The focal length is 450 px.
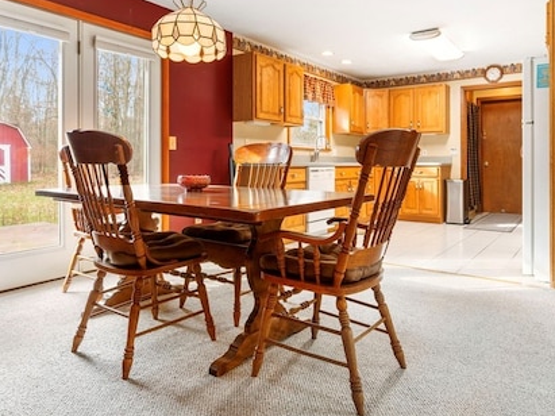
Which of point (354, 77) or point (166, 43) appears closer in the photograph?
point (166, 43)

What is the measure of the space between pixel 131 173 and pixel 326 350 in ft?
8.42

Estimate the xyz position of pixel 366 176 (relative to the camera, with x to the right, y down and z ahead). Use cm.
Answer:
(30, -11, 151)

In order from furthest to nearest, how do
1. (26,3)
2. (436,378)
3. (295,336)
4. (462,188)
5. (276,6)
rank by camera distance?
1. (462,188)
2. (276,6)
3. (26,3)
4. (295,336)
5. (436,378)

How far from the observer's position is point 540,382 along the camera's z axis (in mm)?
1777

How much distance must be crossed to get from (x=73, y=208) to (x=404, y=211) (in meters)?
5.18

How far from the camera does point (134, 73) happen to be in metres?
3.87

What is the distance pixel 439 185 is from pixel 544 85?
11.2 feet

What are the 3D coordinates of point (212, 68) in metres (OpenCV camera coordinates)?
(-0.67, -1.44, 4.57)

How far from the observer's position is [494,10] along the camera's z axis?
4199 mm

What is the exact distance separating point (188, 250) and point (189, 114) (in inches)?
102

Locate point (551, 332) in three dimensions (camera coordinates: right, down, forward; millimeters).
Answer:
(1428, 649, 2322)

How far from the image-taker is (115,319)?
8.32ft

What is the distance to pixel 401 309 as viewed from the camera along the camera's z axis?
8.82ft

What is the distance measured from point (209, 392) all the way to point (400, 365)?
806mm

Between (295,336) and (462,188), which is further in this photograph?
(462,188)

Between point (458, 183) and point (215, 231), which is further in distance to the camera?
point (458, 183)

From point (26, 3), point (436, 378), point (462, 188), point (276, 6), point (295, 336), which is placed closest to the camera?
point (436, 378)

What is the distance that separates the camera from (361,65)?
21.5 ft

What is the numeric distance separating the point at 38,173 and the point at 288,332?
89.9 inches

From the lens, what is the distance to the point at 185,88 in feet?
14.1

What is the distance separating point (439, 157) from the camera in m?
7.16

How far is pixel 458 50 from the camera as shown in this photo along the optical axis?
540 cm
